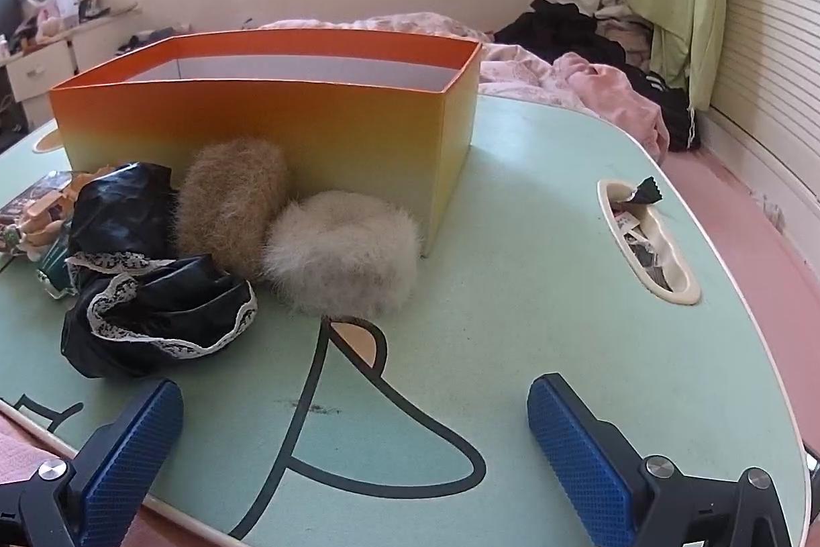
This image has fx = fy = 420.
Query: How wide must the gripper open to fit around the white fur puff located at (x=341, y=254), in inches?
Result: 2.1 in.
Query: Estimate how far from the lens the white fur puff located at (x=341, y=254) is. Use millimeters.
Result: 134 mm.
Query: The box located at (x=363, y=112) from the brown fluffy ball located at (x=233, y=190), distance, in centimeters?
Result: 5.3 cm.
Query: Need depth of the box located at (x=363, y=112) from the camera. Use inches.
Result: 5.4 in.
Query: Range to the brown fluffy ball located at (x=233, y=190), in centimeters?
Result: 14.2 cm.
